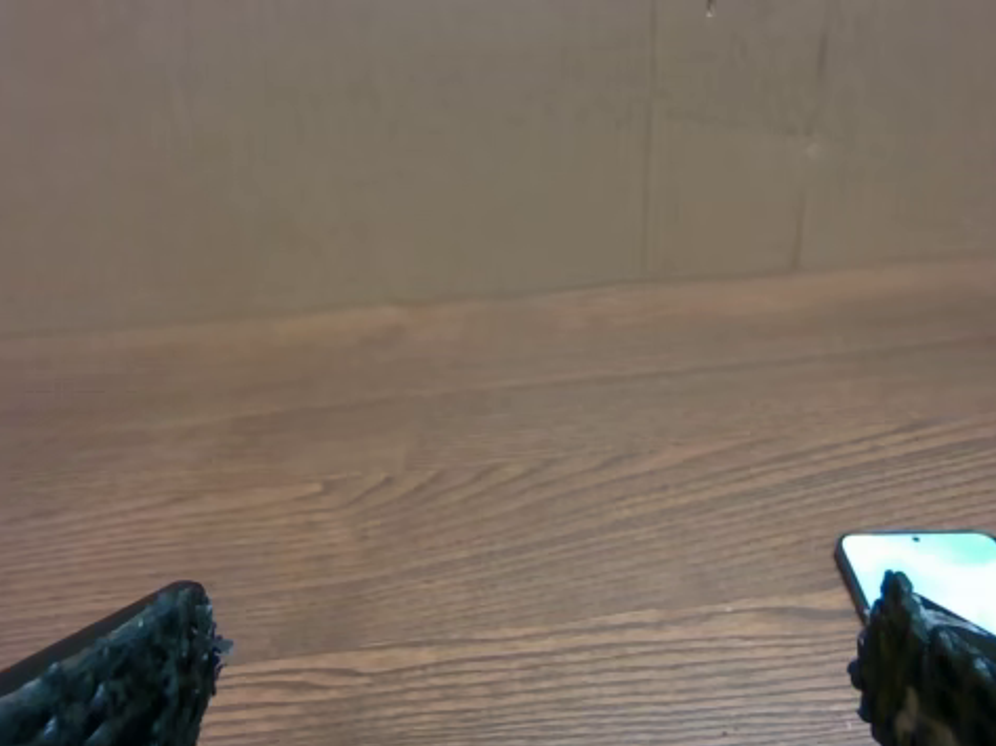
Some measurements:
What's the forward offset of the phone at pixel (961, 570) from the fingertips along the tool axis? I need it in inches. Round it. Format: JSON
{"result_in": 7}

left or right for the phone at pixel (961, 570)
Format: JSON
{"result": "right"}

